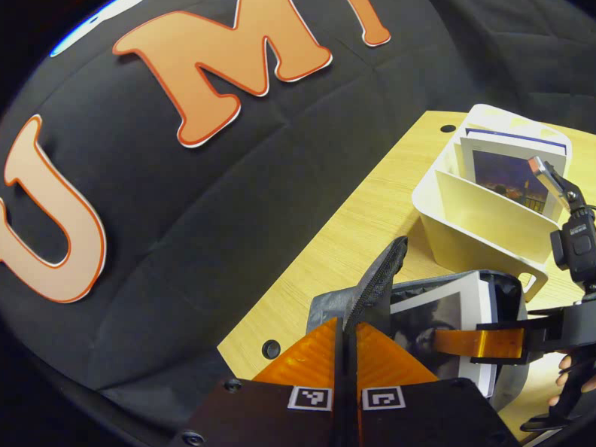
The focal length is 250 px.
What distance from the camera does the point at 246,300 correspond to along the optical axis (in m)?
0.568

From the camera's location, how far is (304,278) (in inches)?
22.75

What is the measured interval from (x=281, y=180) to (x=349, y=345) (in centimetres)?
43.6

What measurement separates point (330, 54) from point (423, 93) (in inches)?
21.26

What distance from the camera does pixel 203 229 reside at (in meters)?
0.424

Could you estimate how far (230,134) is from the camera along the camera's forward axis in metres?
0.380

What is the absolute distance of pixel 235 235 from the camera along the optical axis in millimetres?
477

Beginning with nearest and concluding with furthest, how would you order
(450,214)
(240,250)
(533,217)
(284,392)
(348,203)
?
1. (284,392)
2. (533,217)
3. (450,214)
4. (240,250)
5. (348,203)

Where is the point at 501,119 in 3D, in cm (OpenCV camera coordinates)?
(43.7, -27.2, 34.1)

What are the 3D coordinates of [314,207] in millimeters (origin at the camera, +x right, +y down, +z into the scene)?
(40, -46, 600)

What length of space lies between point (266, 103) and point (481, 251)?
45.7 cm

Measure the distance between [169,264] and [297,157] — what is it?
35.7cm

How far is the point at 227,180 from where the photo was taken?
41.8cm

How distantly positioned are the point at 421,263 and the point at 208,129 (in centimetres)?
49.0

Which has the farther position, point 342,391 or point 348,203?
point 348,203

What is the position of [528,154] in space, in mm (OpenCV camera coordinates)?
(313, -113, 203)

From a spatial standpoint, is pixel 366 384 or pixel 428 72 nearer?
pixel 366 384

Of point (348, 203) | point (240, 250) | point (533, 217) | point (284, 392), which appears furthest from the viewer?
point (348, 203)

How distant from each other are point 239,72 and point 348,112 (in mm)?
311

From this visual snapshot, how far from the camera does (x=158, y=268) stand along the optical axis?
38.6cm

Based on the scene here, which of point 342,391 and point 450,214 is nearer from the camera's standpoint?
point 342,391

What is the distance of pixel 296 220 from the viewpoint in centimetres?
57.8

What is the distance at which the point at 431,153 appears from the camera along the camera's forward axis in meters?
0.623
